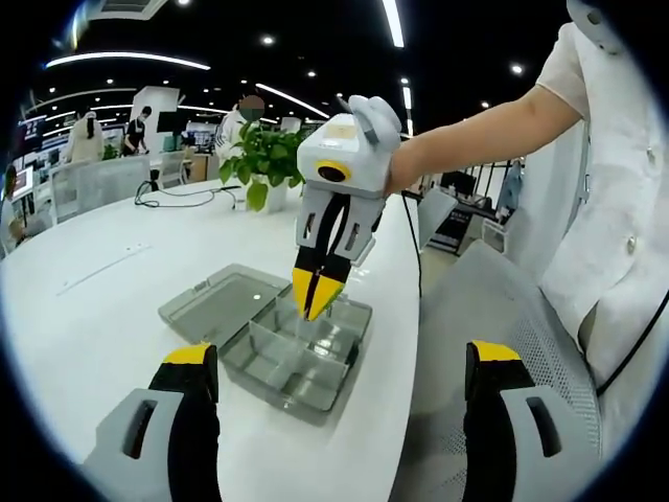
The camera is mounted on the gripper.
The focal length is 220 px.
What's the distance from my viewpoint to pixel (204, 177)?
Options: 1786 millimetres | 3828 millimetres

3828 millimetres

What's the distance from my viewpoint to the box near (241, 361)?
Options: 449 millimetres | 135 millimetres | 301 millimetres | 201 millimetres

201 millimetres

What's the distance from my viewpoint to pixel (213, 89)?
Options: 7539 millimetres | 3552 millimetres

3552 millimetres

What's the distance from my viewpoint to pixel (336, 388)?
Options: 514 millimetres | 323 millimetres | 203 millimetres

203 millimetres

What's the distance from my viewpoint to pixel (418, 108)?
Options: 3955 millimetres | 2526 millimetres | 6192 millimetres

3955 millimetres

What's the distance from my viewpoint to pixel (221, 342)?
Options: 351 millimetres | 193 millimetres | 638 millimetres | 106 millimetres

193 millimetres

Say which is nearer to the lens: pixel (406, 371) or pixel (336, 335).
Options: pixel (336, 335) | pixel (406, 371)

pixel (406, 371)

